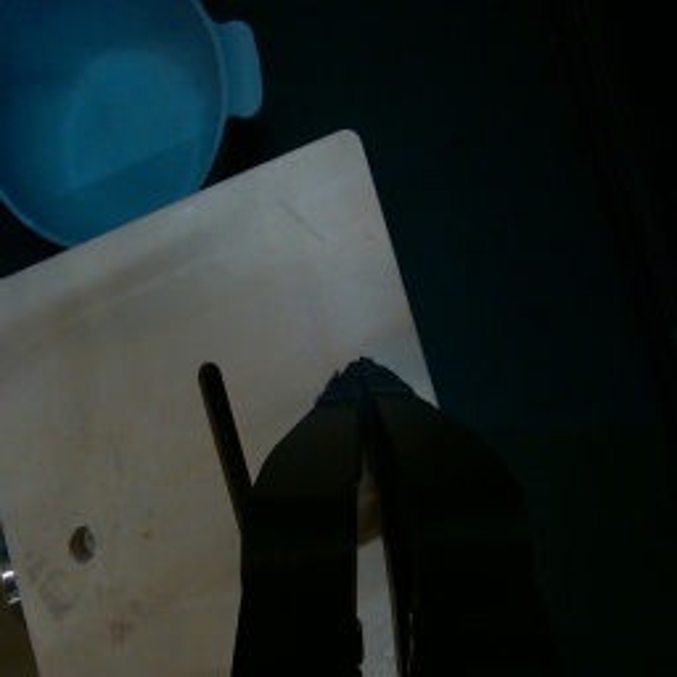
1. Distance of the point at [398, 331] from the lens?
0.172 metres
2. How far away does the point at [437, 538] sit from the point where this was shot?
0.071 metres
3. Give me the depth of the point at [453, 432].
0.094 metres
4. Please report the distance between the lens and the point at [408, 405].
0.107 metres
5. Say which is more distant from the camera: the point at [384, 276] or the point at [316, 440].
the point at [384, 276]
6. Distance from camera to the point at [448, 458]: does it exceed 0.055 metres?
yes
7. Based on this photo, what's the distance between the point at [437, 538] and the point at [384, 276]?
0.112 metres
